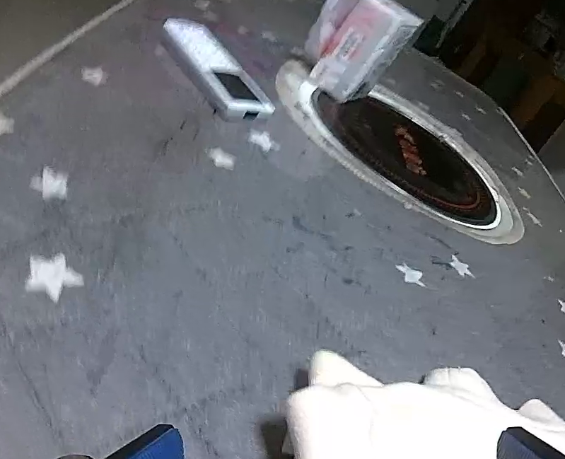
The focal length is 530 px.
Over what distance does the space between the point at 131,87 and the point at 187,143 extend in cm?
7.6

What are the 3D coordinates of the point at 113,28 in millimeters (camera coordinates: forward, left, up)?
(457, 162, 193)

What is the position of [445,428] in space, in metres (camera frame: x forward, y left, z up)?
(0.217, -0.073, -0.089)

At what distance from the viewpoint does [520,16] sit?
3883mm

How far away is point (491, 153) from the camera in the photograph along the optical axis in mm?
726

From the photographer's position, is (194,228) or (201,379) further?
(194,228)

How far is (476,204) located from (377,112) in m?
0.165

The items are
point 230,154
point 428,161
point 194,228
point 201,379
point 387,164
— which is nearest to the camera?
point 201,379

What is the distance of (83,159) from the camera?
29.0cm

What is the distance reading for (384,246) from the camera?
36.5 centimetres

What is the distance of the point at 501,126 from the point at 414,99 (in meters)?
0.290

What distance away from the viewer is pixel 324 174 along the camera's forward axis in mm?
410

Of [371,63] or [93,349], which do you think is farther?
[371,63]

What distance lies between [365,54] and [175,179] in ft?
1.030

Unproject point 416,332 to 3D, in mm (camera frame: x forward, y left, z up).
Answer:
(307, -81, -61)

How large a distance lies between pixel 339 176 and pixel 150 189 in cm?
17.4

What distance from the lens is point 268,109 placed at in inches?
16.78

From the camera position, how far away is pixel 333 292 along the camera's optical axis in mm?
299

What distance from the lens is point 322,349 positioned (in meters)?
0.259

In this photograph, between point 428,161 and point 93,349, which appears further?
point 428,161

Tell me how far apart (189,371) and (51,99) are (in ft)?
0.719

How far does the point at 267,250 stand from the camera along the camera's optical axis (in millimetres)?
303

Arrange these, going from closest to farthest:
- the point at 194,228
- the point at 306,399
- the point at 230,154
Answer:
1. the point at 306,399
2. the point at 194,228
3. the point at 230,154
